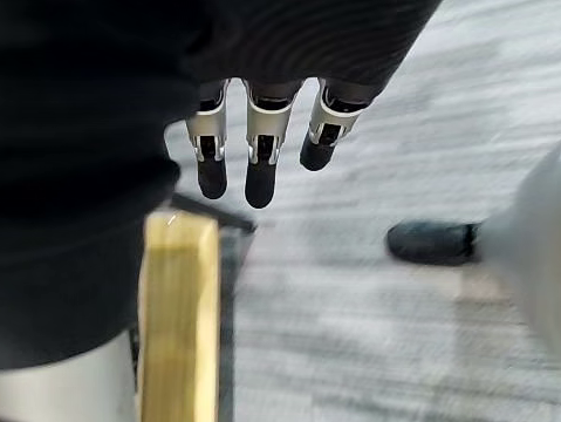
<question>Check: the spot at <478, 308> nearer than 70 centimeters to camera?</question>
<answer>Yes.</answer>
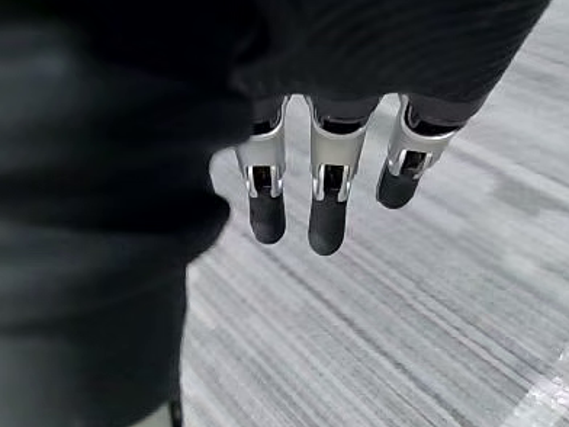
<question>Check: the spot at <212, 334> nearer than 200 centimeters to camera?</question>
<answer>Yes.</answer>
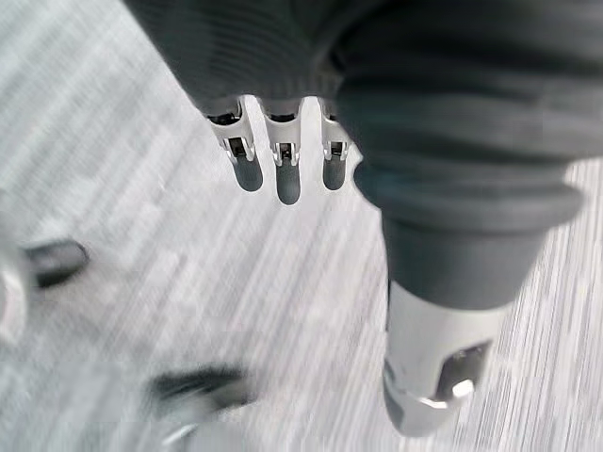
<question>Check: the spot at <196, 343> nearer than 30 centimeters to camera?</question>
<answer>No.</answer>
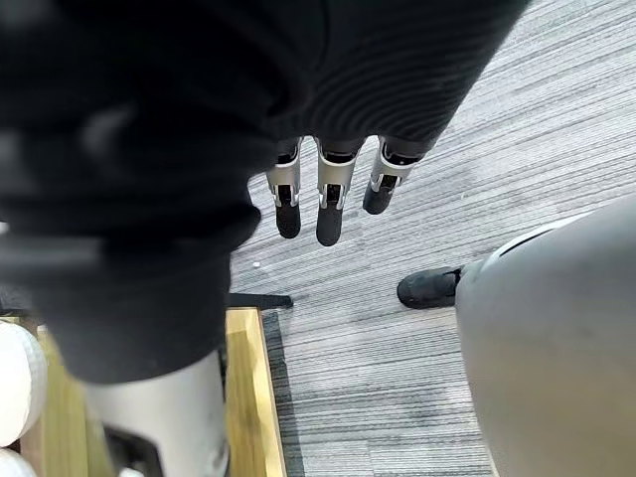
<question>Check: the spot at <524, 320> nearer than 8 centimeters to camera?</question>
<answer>No.</answer>
